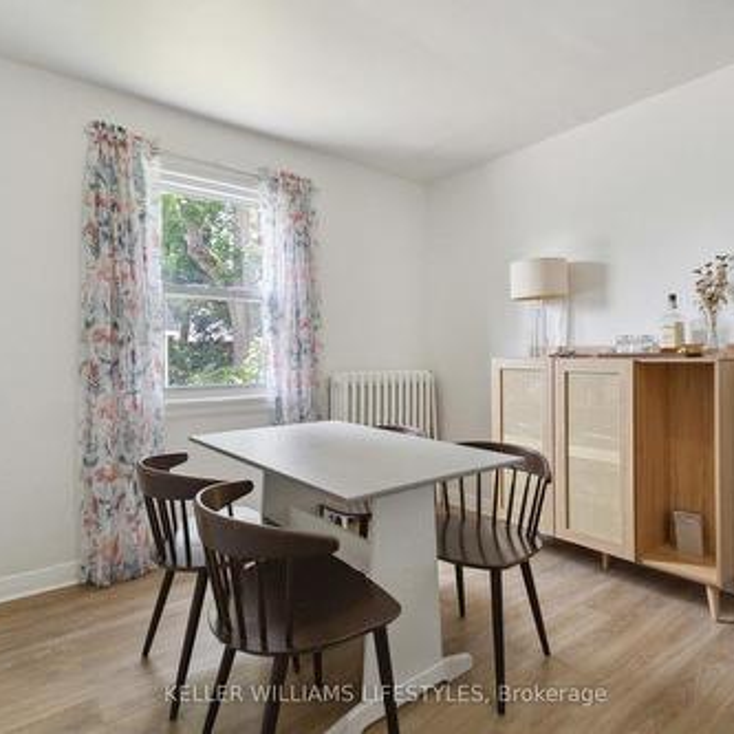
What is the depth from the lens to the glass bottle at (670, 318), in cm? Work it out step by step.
Edge pixels: (672, 292), (672, 350)
Actual size parallel to the image plane ≈ 28.8 cm
Size in pixels = 350 - 292 = 58 px
Focal length ≈ 510 px
Depth = focal length · actual size / size in pixels = 510 · 28.8 / 58 = 253.2 cm
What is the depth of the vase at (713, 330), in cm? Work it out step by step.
Edge pixels: (711, 309), (713, 351)
Actual size parallel to the image plane ≈ 20.8 cm
Size in pixels = √((713 - 711)² + (351 - 309)²) = 42 px
Depth = focal length · actual size / size in pixels = 510 · 20.8 / 42 = 252.6 cm
